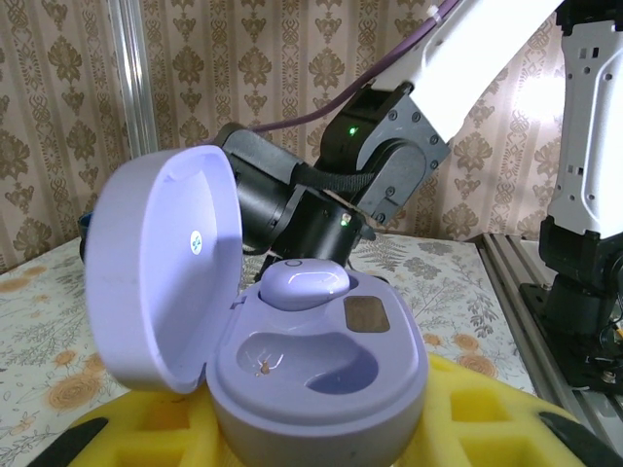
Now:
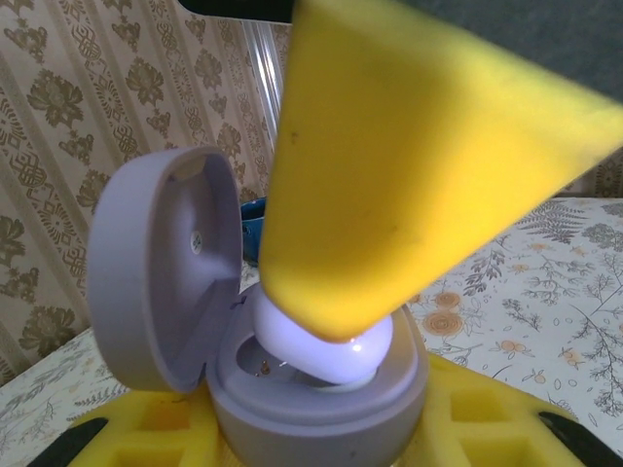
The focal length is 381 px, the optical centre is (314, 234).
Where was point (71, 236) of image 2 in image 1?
out of view
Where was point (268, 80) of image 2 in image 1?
[134, 85]
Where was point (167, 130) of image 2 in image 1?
[3, 116]
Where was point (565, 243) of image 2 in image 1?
[391, 271]
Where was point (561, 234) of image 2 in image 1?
[388, 264]
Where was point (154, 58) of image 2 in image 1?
out of view
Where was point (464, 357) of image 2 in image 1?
hidden
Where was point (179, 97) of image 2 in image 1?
[24, 82]
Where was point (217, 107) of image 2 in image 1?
[71, 102]
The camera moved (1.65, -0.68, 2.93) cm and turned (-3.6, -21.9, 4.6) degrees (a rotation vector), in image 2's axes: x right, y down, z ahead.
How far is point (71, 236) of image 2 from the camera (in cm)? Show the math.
In image 1: out of view, so can't triangulate
Depth ~ 51.9 cm
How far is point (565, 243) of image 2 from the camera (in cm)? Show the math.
In image 1: (391, 271)
Lens distortion: small
With the camera's turn undone = (391, 271) rotated by (3.6, 21.9, -4.6) degrees = (566, 237)
Parallax in y = 237 - 243 = -6 px, too small to triangulate
Depth ~ 47.8 cm
